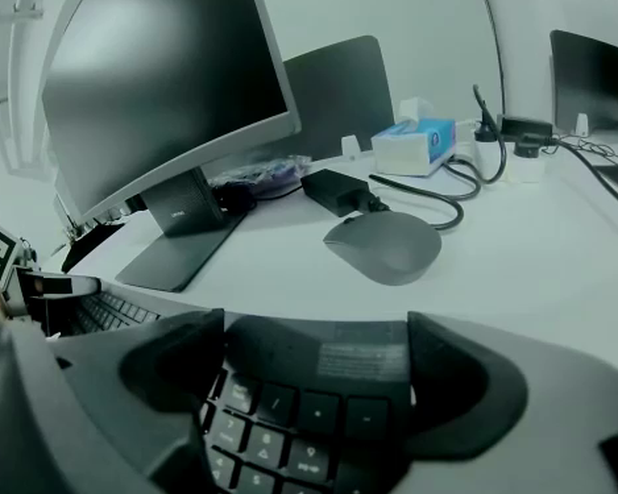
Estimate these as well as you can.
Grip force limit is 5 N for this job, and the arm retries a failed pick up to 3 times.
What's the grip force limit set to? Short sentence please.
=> The grip force limit is 5 N.
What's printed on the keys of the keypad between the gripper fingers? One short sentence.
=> The keys have light-coloured numbers and symbols on a dark background.
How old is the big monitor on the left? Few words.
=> Can't tell from a photo.
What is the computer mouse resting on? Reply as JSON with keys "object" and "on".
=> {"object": "computer mouse", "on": "white desk"}
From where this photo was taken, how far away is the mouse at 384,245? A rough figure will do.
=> 15 centimeters
